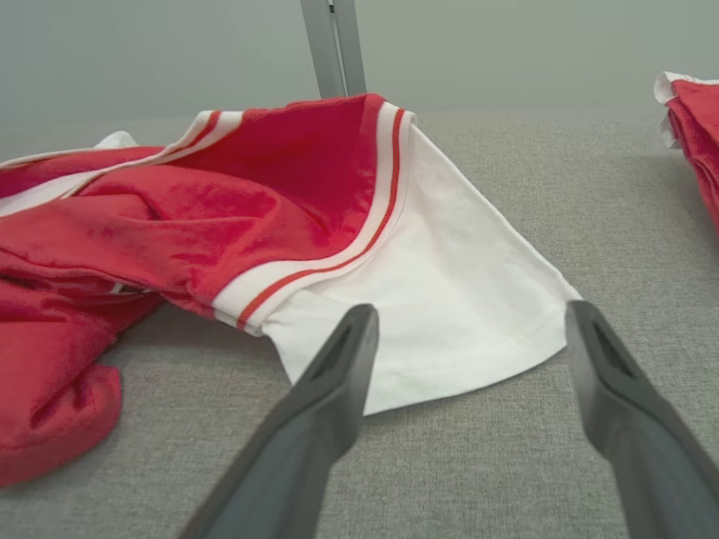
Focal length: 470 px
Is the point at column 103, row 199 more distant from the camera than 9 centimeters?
Yes.
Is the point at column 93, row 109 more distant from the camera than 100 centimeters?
No.
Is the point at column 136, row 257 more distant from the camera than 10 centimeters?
Yes.
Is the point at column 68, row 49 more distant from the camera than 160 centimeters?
No.
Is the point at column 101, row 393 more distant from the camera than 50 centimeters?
No.
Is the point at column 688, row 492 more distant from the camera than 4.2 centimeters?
Yes.
